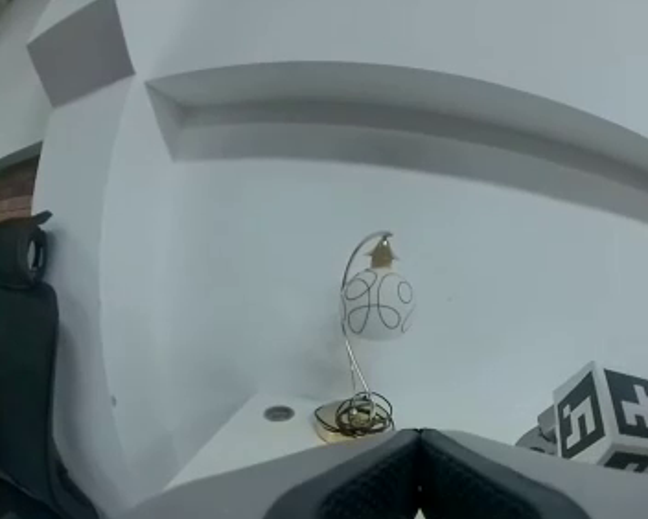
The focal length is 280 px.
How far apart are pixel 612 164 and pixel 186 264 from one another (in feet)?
3.766

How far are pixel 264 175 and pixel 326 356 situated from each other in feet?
1.492

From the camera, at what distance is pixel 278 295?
0.680 meters

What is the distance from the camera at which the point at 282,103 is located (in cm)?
67.8

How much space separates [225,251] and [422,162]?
1.682 feet

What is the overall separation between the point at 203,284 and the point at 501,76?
31.67 inches

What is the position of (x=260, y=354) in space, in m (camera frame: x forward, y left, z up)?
(0.694, 0.166, -0.231)

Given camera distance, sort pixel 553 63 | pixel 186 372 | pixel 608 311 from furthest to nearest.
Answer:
1. pixel 186 372
2. pixel 608 311
3. pixel 553 63

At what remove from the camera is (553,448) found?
148 millimetres

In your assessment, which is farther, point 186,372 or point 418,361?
point 186,372

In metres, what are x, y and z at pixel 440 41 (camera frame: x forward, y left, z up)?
(0.431, -0.185, 0.422)

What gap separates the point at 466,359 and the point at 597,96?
0.663m

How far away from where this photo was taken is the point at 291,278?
67.2 centimetres

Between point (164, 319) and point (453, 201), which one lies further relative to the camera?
point (164, 319)

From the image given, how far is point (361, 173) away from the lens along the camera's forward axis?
24.83 inches

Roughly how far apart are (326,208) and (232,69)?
14.19 inches

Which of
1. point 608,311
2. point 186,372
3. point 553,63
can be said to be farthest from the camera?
point 186,372

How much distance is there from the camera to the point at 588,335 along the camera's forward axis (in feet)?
1.570

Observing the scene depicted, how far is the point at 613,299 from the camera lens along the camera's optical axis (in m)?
0.459

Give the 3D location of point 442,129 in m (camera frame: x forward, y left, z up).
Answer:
(0.581, -0.255, 0.310)

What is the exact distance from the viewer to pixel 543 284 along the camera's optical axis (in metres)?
0.518

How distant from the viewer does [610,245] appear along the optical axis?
1.529ft
